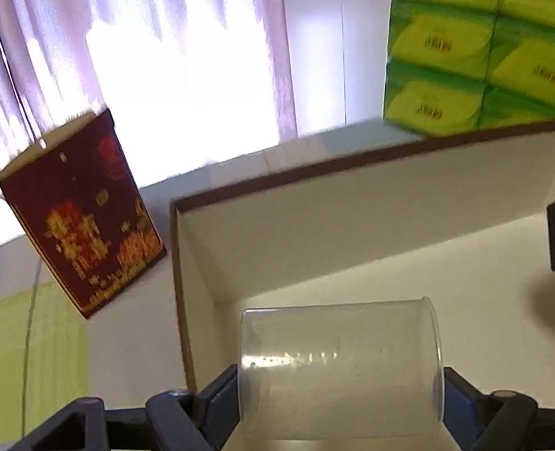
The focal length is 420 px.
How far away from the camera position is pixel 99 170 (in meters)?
0.30

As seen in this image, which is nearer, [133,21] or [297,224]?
[297,224]

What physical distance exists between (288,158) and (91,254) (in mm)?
264

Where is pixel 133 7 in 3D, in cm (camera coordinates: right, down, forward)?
(-43.5, -63.4, 104.9)

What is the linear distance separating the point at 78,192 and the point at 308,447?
0.810 feet

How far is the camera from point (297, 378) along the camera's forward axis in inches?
5.06

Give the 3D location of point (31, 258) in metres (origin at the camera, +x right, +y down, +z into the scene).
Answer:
(-0.299, 0.030, 0.441)

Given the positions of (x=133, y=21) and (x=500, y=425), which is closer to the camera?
(x=500, y=425)

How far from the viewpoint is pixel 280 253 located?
1.072 ft

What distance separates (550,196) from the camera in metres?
0.35

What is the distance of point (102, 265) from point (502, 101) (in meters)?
0.44

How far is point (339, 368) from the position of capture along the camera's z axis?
12.8 centimetres

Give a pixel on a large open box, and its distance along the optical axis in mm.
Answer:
[374,206], 316 mm

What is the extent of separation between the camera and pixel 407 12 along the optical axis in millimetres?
438

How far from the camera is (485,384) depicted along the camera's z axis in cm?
25.8

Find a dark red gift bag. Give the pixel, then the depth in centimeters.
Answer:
(82, 211), 30.5 centimeters

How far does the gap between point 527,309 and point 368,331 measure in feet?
0.80

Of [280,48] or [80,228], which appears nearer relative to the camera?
[80,228]

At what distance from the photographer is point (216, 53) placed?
120.0 cm

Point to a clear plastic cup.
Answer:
[340, 368]
